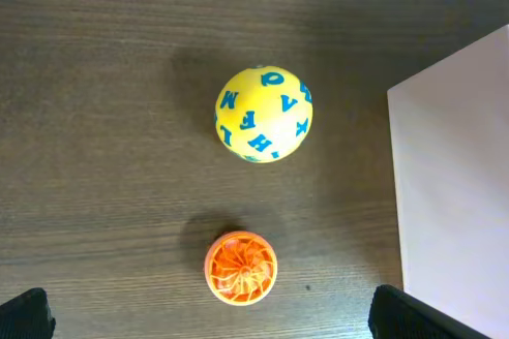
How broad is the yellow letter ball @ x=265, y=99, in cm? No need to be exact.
Maybe 6 centimetres.

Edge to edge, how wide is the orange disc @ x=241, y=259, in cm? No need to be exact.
Best guess: 5 centimetres.

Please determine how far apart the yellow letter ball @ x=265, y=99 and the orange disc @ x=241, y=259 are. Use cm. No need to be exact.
The distance is about 11 centimetres.

